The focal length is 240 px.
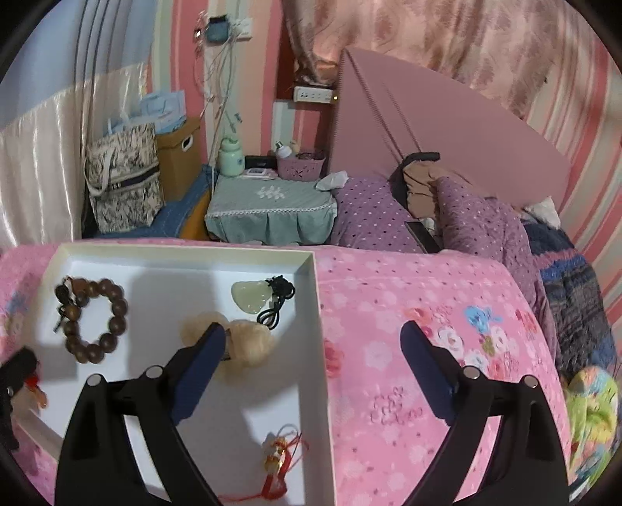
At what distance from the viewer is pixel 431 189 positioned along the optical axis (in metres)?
0.826

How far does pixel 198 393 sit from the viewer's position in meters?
0.074

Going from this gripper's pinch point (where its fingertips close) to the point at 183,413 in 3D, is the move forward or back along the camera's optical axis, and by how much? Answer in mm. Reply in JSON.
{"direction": "back", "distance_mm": 68}

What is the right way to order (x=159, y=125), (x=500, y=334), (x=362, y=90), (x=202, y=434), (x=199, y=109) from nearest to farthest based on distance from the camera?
(x=202, y=434) < (x=500, y=334) < (x=159, y=125) < (x=362, y=90) < (x=199, y=109)

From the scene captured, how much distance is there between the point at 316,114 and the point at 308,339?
94.9 centimetres

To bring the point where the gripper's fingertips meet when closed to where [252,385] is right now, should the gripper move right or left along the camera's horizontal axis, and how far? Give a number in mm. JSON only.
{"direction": "left", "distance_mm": 48}

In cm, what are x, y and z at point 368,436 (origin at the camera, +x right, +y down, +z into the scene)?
(4.4, 13.9, 14.2)

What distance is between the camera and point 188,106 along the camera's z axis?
0.755 metres

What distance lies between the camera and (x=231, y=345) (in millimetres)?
167

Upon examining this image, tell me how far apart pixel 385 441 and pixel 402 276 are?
0.575 feet

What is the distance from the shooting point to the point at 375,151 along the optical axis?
86.3 cm

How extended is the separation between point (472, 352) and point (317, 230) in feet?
2.269

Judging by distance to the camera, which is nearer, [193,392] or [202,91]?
[193,392]

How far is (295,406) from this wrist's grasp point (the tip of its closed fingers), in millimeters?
88

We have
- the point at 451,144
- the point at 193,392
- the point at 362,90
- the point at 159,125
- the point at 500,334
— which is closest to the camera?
the point at 193,392

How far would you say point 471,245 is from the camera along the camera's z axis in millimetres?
578

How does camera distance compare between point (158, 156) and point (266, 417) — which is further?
point (158, 156)

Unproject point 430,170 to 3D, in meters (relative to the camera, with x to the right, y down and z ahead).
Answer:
(0.493, -0.353, 0.856)

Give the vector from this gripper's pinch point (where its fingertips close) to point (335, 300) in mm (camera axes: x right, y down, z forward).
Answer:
(22, 6, 95)

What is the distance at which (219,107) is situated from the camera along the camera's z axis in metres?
0.793

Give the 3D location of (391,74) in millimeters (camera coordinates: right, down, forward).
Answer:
(303, -687, 679)

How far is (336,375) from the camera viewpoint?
0.177 m

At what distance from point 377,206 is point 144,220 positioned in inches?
30.69

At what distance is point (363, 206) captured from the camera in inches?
30.78

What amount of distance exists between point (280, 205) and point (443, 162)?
754 millimetres

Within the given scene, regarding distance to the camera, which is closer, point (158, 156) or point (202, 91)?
point (158, 156)

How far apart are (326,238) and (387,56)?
0.764m
